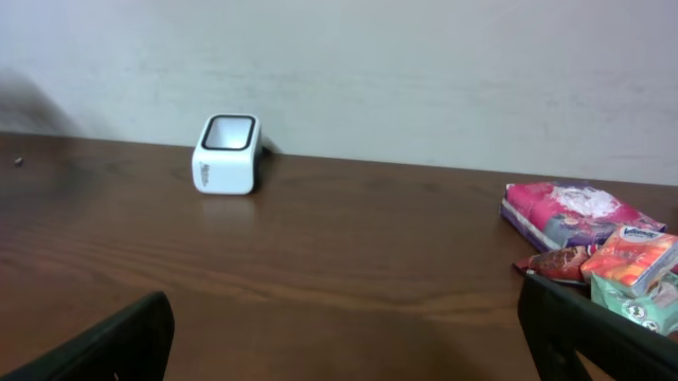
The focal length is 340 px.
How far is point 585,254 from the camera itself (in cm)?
37.2

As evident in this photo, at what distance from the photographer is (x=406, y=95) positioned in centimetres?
57.4

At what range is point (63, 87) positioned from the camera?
63.4 centimetres

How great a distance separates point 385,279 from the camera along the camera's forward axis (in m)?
0.375

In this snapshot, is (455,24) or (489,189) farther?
(489,189)

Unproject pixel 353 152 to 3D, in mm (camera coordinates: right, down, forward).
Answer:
(32, -66, 633)

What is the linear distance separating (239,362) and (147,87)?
21.00 inches

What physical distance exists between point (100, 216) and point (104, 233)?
0.146 ft

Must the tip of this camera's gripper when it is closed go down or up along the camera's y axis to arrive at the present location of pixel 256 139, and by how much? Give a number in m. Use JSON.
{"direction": "up", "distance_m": 0.110}

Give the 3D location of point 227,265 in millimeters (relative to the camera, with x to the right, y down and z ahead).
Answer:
(-122, 85, 384)

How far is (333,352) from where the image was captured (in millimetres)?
297

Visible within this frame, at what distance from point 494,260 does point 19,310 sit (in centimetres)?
49.5

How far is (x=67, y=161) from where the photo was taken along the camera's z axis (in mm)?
588

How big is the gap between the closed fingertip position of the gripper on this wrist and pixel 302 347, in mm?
231

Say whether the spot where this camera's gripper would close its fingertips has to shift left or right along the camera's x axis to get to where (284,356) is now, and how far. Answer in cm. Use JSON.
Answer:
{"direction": "left", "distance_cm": 4.4}

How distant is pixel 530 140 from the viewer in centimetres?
58.7

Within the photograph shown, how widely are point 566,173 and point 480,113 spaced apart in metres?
0.197

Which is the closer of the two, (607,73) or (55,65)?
(607,73)

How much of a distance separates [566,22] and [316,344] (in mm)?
557

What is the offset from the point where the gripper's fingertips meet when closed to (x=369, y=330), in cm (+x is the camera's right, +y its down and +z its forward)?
(3.1, 9.6, 22.3)

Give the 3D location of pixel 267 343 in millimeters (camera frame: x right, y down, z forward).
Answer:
(-60, 136, 301)

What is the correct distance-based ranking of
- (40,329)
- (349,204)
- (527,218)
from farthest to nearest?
(349,204)
(527,218)
(40,329)

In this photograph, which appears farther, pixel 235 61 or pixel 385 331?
pixel 235 61

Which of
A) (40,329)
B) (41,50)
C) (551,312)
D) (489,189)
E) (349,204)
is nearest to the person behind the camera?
(551,312)

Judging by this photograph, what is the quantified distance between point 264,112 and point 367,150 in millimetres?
197

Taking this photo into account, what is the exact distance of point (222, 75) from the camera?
59.1cm

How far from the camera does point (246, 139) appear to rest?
1.703 feet
